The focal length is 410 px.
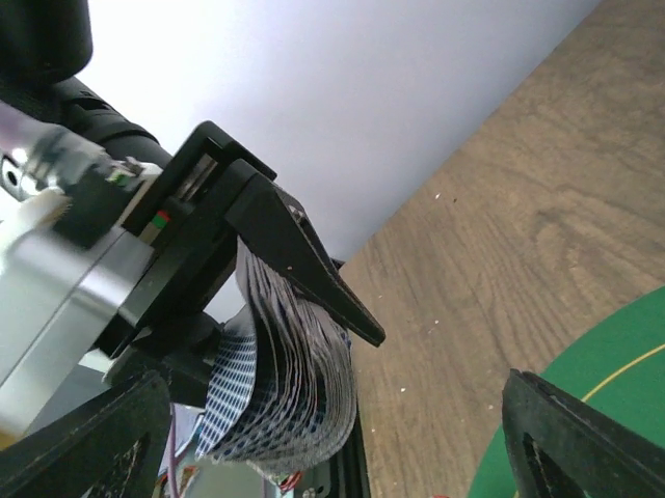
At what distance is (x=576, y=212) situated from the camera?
1.168ft

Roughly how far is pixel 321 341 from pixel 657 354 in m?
0.253

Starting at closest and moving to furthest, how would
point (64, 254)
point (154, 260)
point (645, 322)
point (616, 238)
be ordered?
point (64, 254) < point (154, 260) < point (645, 322) < point (616, 238)

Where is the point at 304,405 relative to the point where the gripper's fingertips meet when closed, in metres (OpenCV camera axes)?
(-0.009, 0.010, 0.019)

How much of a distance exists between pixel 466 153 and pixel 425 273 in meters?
0.180

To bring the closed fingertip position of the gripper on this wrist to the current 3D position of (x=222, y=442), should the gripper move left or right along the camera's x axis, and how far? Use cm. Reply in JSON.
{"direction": "left", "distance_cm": 3.2}

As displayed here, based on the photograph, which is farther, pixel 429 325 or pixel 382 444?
pixel 429 325

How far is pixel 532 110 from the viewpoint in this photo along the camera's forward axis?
1.550 feet

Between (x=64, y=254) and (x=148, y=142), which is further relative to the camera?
(x=148, y=142)

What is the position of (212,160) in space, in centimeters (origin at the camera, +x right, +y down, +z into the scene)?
(-4.2, -3.2, 14.5)

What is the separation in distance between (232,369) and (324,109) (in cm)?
51.8

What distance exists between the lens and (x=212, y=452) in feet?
0.368

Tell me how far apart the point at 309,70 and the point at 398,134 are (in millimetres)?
164

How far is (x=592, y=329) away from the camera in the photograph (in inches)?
11.58

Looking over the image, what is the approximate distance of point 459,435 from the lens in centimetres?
34.2

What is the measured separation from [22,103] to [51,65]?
20 mm

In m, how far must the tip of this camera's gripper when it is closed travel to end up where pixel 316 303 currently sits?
0.056

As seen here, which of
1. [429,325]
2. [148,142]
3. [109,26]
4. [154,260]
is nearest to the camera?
[154,260]

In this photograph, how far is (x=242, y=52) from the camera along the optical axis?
1.777ft

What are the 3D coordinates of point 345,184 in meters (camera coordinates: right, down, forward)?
(0.025, -0.106, 0.666)

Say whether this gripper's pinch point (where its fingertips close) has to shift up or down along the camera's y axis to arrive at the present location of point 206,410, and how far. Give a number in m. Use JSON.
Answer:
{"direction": "down", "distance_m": 0.018}

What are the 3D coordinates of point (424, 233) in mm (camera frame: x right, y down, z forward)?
(122, -19, 529)

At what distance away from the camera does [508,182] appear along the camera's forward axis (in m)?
0.446

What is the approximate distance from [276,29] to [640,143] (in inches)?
16.98

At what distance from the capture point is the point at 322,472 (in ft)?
1.446

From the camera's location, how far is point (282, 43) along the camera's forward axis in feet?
1.766

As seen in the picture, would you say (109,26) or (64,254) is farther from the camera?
(109,26)
